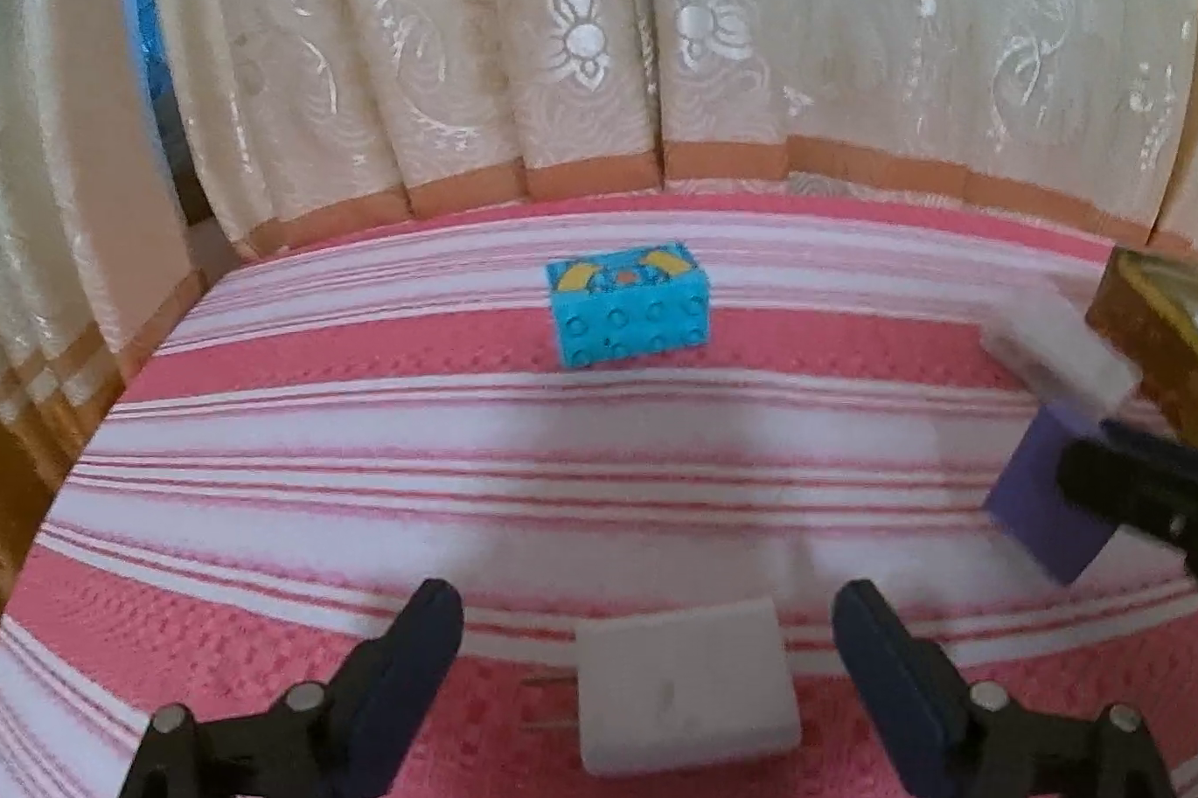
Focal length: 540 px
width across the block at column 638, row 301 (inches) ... 2.5
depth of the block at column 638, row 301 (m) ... 0.205
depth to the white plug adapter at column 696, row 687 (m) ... 0.106
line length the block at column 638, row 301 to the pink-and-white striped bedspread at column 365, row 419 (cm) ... 12.4
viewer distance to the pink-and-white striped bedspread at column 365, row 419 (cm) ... 20.5
